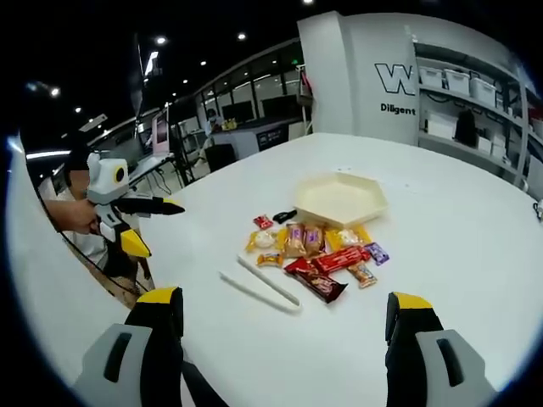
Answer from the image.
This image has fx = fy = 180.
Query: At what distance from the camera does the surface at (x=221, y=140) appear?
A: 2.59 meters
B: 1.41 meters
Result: A: 2.59 meters
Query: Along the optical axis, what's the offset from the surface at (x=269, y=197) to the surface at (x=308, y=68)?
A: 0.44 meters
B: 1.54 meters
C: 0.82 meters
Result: B: 1.54 meters
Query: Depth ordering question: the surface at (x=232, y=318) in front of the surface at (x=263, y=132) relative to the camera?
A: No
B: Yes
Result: B: Yes
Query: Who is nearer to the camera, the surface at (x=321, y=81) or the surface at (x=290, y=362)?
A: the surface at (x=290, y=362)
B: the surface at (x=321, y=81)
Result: A: the surface at (x=290, y=362)
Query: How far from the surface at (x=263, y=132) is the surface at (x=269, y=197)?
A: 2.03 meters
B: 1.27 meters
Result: A: 2.03 meters
